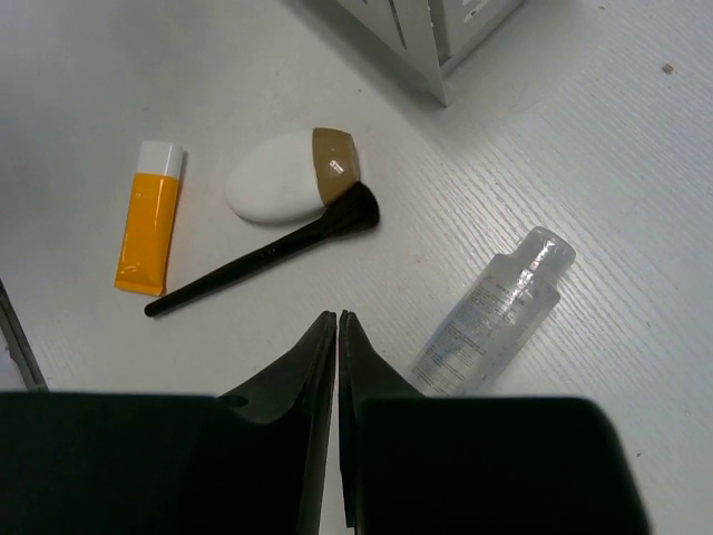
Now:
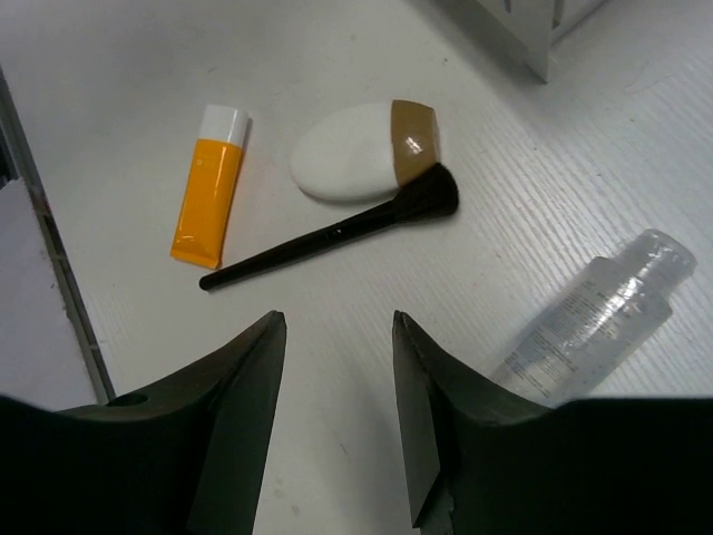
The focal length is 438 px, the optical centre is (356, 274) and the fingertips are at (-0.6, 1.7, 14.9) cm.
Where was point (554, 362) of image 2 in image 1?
[465, 349]
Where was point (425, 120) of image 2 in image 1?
[343, 145]
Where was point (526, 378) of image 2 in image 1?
[443, 366]
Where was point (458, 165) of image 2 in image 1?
[377, 183]
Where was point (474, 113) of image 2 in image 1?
[388, 136]
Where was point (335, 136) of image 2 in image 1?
[264, 163]
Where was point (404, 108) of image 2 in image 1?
[324, 135]
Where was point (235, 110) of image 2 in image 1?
[170, 145]
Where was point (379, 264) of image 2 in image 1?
[313, 278]
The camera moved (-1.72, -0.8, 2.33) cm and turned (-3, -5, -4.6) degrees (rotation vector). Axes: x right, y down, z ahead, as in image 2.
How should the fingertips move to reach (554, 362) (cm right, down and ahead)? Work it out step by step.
Match in image 1: (465, 349)
Lens distortion: small
With the camera's turn undone = (465, 349) rotated by (3, 5, 4.6) degrees = (500, 337)
Shift in x = 500 - 554 = -54 px
Pixels from centre = 500 - 356 = 144 px
Depth = (focal length * move right - pixels from centre * move ahead) / shift = (438 * (-1.72) - 144 * 2.33) / (-54) = (-753.36 - 335.52) / (-54) = -1088.88 / (-54) = 20.2 cm
Right of the camera = (x - centre x) * depth / focal length = (554 - 356) * 20.2 / 438 = 9.1 cm
Down from the camera = (y - centre y) * depth / focal length = (362 - 274) * 20.2 / 438 = 4.1 cm
From the fingertips = (right, down, depth) - fingertips = (9.1, 4.1, 20.2) - (-0.6, 1.7, 14.9) = (9.7, 2.4, 5.3) cm
Would closing now pinch that exact spot? no
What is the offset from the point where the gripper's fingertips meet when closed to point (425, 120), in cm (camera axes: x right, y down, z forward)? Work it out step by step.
Match in image 1: (343, 145)
Lens distortion: small
With the camera's turn undone = (343, 145) rotated by (3, 5, 4.6) degrees = (393, 120)
Shift in x = 393 - 425 = -32 px
Pixels from centre = 393 - 356 = 37 px
Depth = (focal length * move right - pixels from centre * move ahead) / shift = (438 * (-1.72) - 37 * 2.33) / (-32) = (-753.36 - 86.21) / (-32) = -839.57 / (-32) = 26.2 cm
Right of the camera = (x - centre x) * depth / focal length = (425 - 356) * 26.2 / 438 = 4.1 cm
Down from the camera = (y - centre y) * depth / focal length = (120 - 274) * 26.2 / 438 = -9.2 cm
From the fingertips = (right, down, depth) - fingertips = (4.1, -9.2, 26.2) - (-0.6, 1.7, 14.9) = (4.7, -10.9, 11.3) cm
Would closing now pinch that exact spot? no
